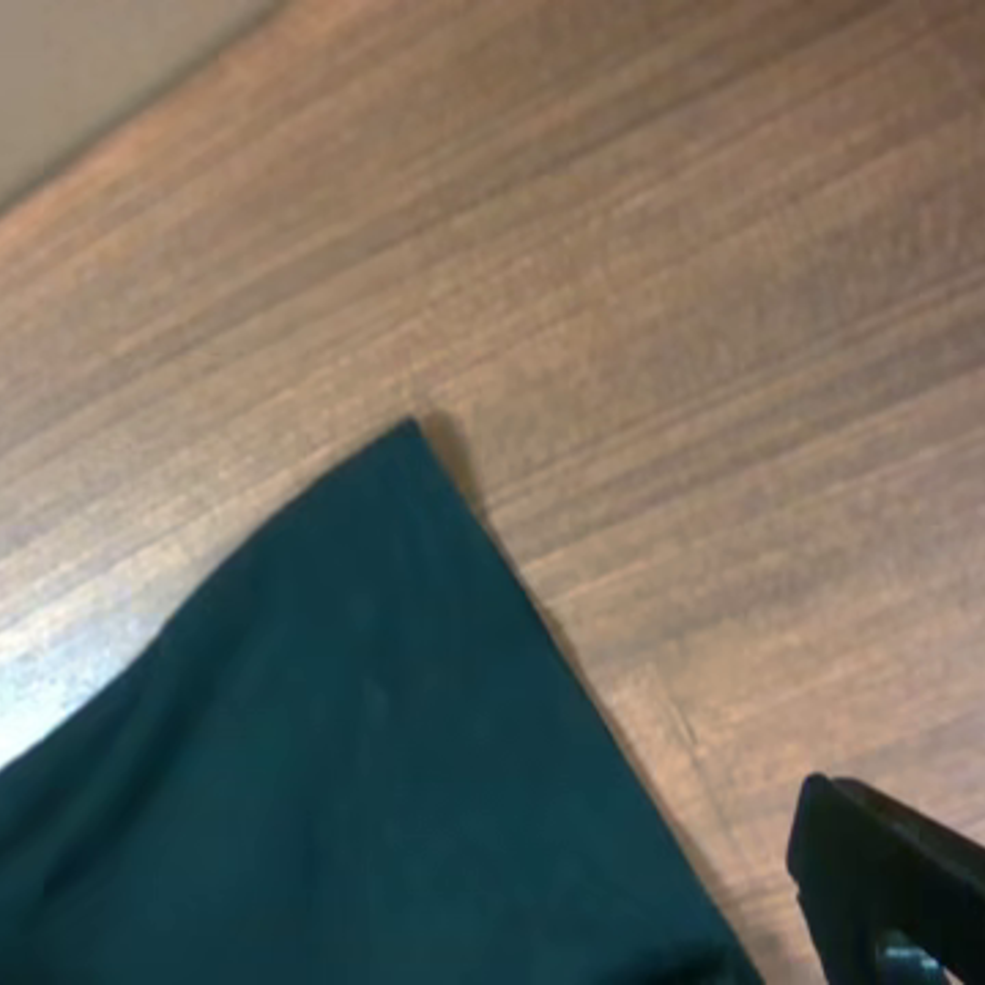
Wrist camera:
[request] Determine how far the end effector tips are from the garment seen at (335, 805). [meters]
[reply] 0.229 meters.
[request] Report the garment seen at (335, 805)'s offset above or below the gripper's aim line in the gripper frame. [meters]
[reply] 0.158 meters down.
